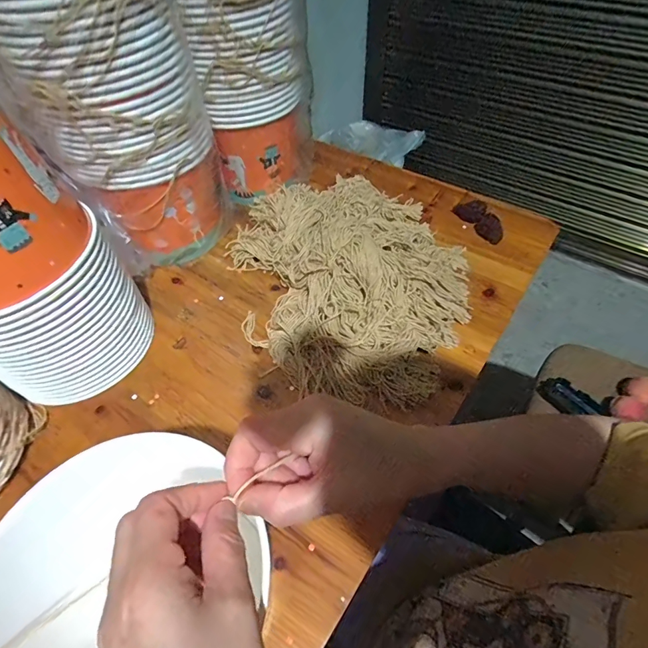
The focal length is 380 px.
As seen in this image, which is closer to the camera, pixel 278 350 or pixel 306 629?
pixel 306 629

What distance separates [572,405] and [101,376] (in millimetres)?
738

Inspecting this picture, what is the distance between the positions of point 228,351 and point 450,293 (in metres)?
0.264

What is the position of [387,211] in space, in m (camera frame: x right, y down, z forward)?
(0.094, -0.166, 0.569)

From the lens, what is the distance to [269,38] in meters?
0.442

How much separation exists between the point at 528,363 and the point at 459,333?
2.941 feet

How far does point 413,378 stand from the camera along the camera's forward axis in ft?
1.327

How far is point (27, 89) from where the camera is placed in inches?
13.31

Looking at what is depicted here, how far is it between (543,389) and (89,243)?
0.741 meters

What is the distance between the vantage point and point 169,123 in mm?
392

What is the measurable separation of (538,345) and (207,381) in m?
1.129

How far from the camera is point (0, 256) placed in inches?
11.13

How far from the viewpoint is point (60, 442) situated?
1.266ft

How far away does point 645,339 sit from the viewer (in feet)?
4.326

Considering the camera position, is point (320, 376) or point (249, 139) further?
point (249, 139)

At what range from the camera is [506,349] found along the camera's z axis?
3.977ft

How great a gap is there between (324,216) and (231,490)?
1.230 feet

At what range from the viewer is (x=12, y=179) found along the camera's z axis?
10.89 inches

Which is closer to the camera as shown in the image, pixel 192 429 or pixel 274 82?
pixel 192 429

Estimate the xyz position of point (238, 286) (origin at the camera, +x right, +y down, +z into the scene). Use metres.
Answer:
(-0.114, -0.050, 0.511)

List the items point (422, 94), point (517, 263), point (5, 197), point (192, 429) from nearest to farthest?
point (5, 197), point (192, 429), point (517, 263), point (422, 94)

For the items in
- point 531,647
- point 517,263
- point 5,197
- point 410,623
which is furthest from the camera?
point 517,263

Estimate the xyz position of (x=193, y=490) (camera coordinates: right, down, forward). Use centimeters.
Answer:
(-7.0, 8.9, 20.7)
